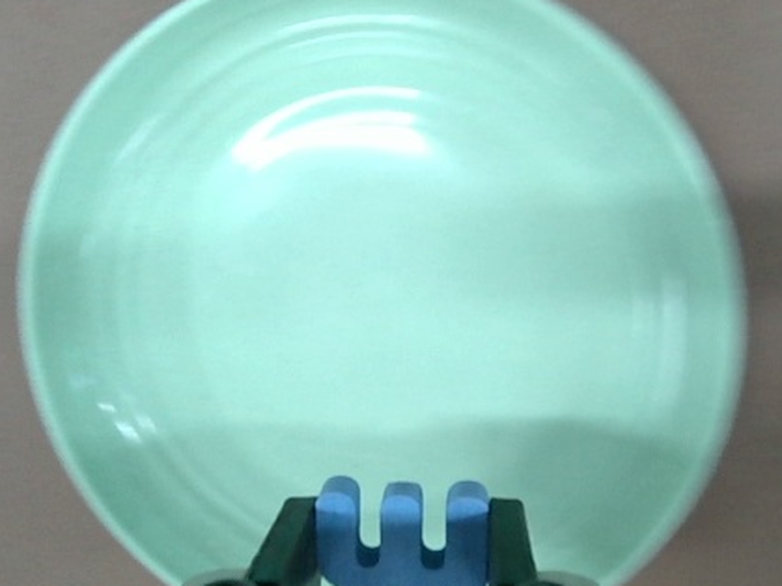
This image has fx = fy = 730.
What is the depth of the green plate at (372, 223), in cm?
19.7
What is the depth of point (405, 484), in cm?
15.4
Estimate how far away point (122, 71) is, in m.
0.189
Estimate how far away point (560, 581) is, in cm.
13.5
